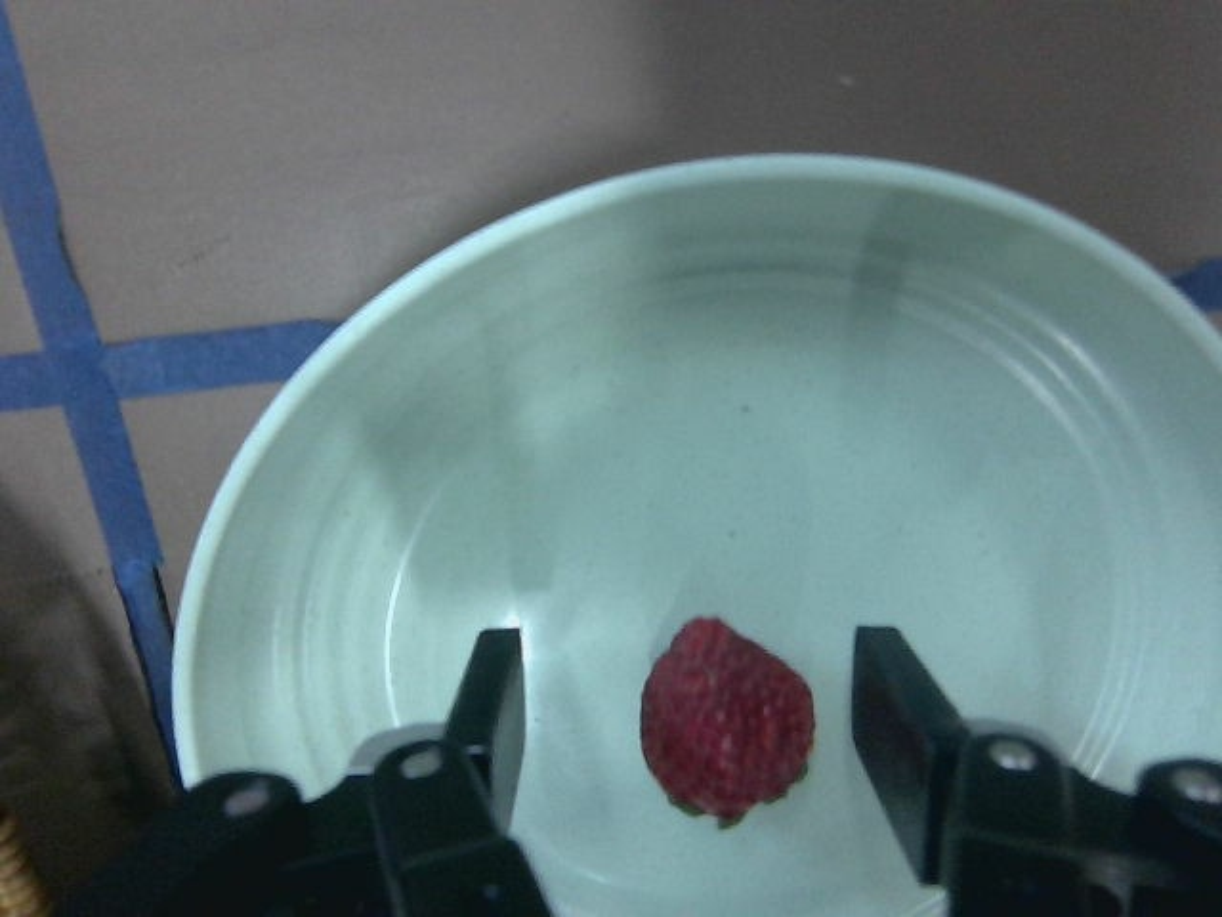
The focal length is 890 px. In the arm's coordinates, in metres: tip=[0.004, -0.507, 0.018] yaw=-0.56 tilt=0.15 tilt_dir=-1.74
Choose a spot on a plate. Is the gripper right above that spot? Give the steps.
Plate: pixel (804, 400)
Spot straight below the gripper: (690, 671)
Offset right in the picture ~ 0.021 m
Offset up in the picture ~ 0.046 m
Picture right, in the arm's axes = (cos(yaw), sin(yaw)) = (cos(-0.56), sin(-0.56)) = (0.847, -0.531)
Picture up, in the arm's axes = (-sin(yaw), cos(yaw)) = (0.531, 0.847)
Move = offset right * picture right + offset up * picture up = 0.021 * (0.847, -0.531) + 0.046 * (0.531, 0.847) = (0.042, 0.028) m
New position = tip + move = (0.004, -0.507) + (0.042, 0.028) = (0.046, -0.479) m
Distance to move = sqrt(0.042**2 + 0.028**2) = 0.050 m
Lined up (within 0.02 m)? 0.050 >= 0.02, so no
